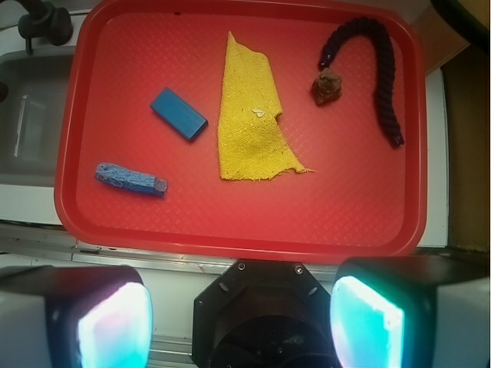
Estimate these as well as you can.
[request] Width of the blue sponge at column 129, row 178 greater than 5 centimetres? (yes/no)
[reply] no
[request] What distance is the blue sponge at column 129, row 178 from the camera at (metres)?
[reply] 0.272 metres
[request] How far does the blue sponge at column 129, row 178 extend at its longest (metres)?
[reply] 0.080 metres
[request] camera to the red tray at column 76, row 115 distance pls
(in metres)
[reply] 0.287 metres
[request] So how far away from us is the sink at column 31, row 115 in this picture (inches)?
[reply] 11.8 inches
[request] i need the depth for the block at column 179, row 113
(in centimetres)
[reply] 28.2 centimetres
